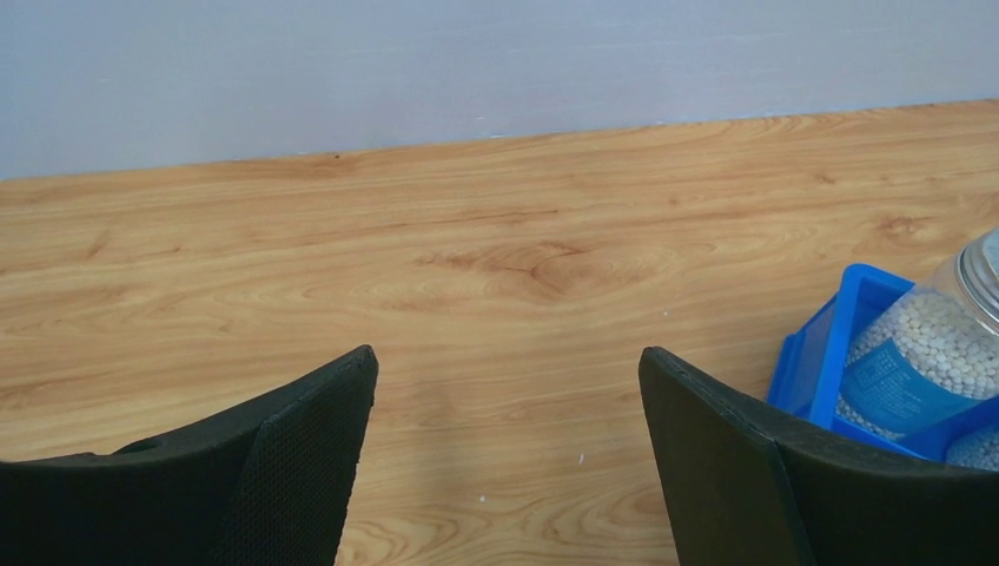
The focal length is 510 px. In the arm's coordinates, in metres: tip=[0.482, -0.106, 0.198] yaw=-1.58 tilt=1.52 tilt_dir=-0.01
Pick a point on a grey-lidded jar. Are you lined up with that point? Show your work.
Grey-lidded jar: pixel (920, 374)
Going straight down, the gripper lands at: (502, 508)
Gap right in the picture ≈ 0.201 m
Gap up in the picture ≈ 0.041 m
Picture right, in the arm's axes = (cos(yaw), sin(yaw)) = (cos(-1.58), sin(-1.58)) = (-0.009, -1.000)
Picture up, in the arm's axes = (-sin(yaw), cos(yaw)) = (1.000, -0.009)
Move = gap right × picture right + gap up × picture up = 0.201 × (-0.009, -1.000) + 0.041 × (1.000, -0.009) = (0.039, -0.201) m
Goal = tip + move = (0.482, -0.106) + (0.039, -0.201) = (0.521, -0.307) m
Length of the move = √(0.039² + (-0.201)²) = 0.205 m
Lined up (within 0.02 m)? 0.205 ≥ 0.02, so no
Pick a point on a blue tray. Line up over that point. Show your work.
Blue tray: pixel (813, 376)
Going straight down, the gripper lands at: (502, 508)
Gap right in the picture ≈ 0.166 m
Gap up in the picture ≈ 0.052 m
Picture right, in the arm's axes = (cos(yaw), sin(yaw)) = (cos(-1.58), sin(-1.58)) = (-0.009, -1.000)
Picture up, in the arm's axes = (-sin(yaw), cos(yaw)) = (1.000, -0.009)
Move = gap right × picture right + gap up × picture up = 0.166 × (-0.009, -1.000) + 0.052 × (1.000, -0.009) = (0.051, -0.166) m
Goal = tip + move = (0.482, -0.106) + (0.051, -0.166) = (0.533, -0.272) m
Length of the move = √(0.051² + (-0.166)²) = 0.174 m
Lined up already (within 0.02 m)? 0.174 ≥ 0.02, so no
